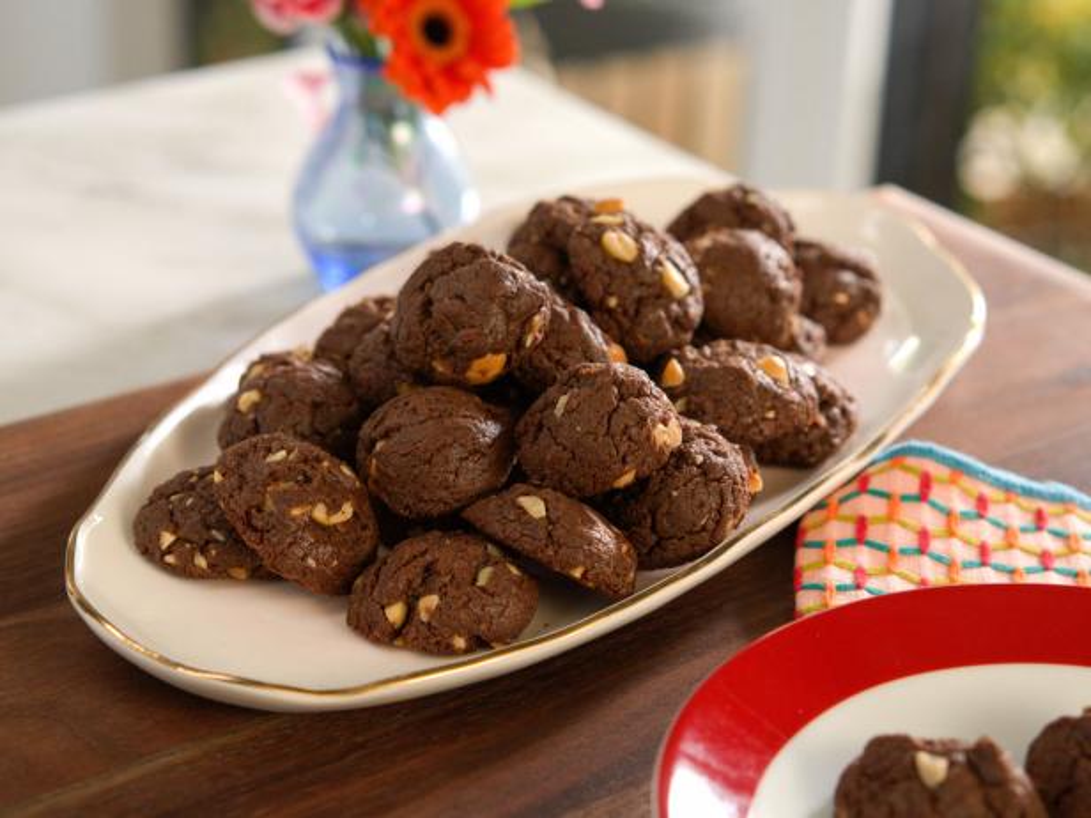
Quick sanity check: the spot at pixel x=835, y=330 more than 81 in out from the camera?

no

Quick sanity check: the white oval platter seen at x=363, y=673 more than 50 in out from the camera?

no

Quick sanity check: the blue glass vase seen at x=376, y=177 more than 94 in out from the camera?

no

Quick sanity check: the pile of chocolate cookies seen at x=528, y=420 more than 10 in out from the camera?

yes

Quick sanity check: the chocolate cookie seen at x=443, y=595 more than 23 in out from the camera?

yes

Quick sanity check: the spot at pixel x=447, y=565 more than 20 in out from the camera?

yes

